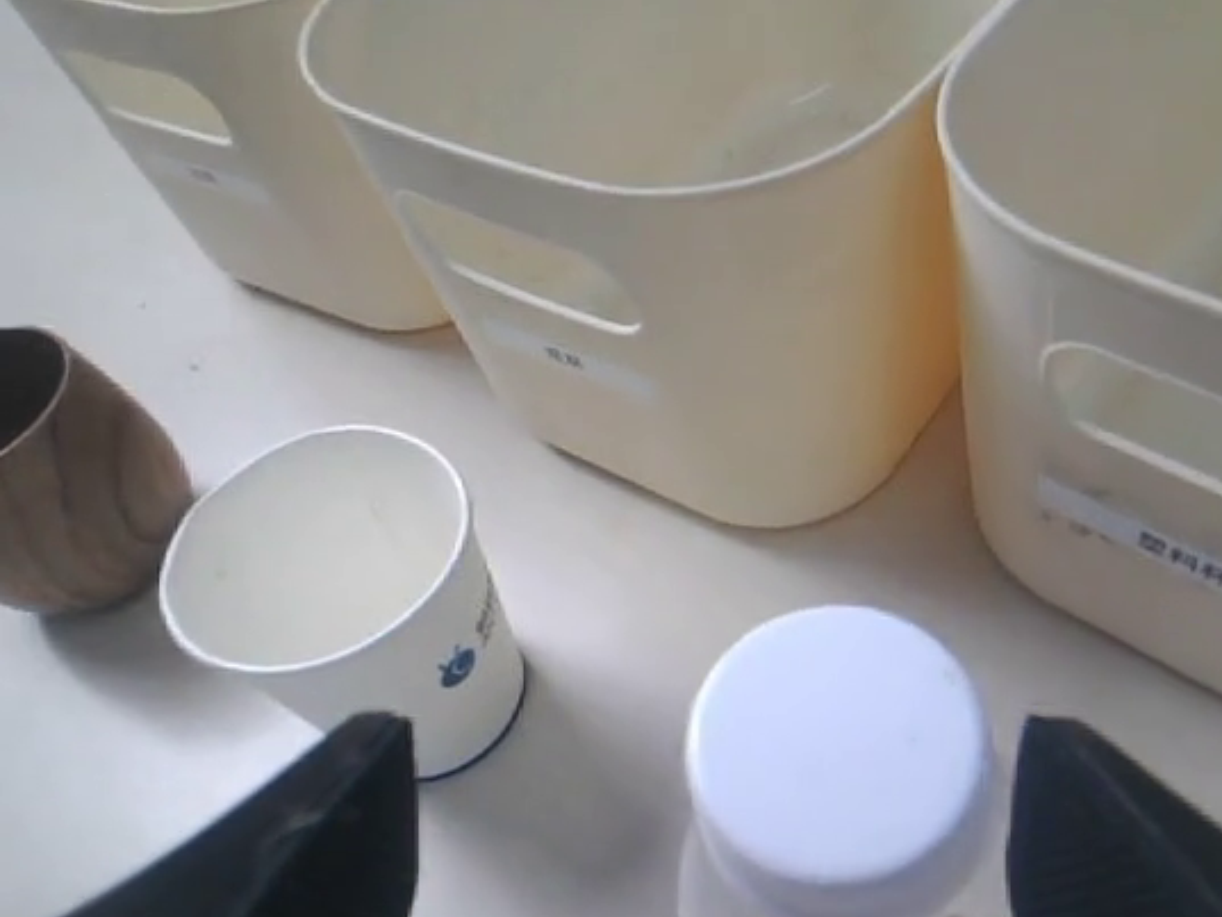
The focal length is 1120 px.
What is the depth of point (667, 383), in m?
0.294
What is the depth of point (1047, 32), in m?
0.274
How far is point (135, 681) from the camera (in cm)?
35.8
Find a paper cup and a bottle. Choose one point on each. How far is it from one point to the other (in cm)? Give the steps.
Paper cup: pixel (344, 588), depth: about 32.6 cm
Bottle: pixel (843, 772), depth: about 13.7 cm
Offset in the image plane: about 12.5 cm
Depth offset = 32.6 - 13.7 = 18.9 cm
Distance = sqrt(offset in the image plane^2 + depth offset^2) = sqrt(12.5^2 + 18.9^2) = 22.7 cm
